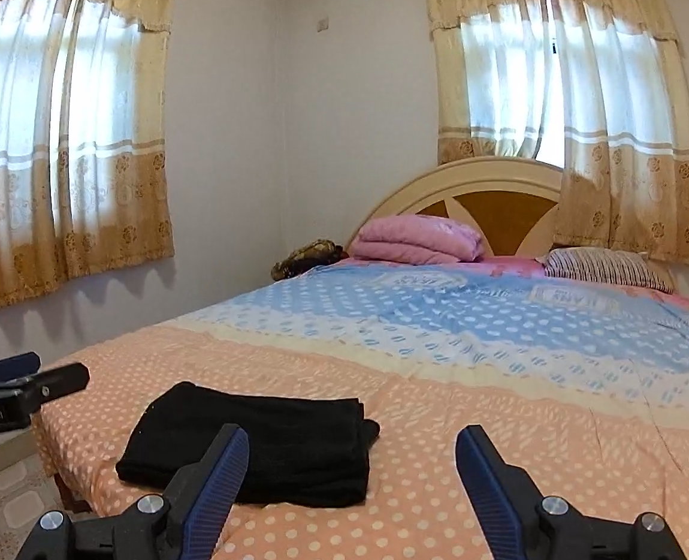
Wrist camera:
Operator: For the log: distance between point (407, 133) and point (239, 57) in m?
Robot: about 1.21 m
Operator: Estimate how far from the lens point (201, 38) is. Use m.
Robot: about 1.76 m
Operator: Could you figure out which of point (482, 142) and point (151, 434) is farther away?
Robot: point (482, 142)
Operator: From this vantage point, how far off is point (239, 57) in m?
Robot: about 2.04 m
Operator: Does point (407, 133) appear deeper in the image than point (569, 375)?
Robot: yep
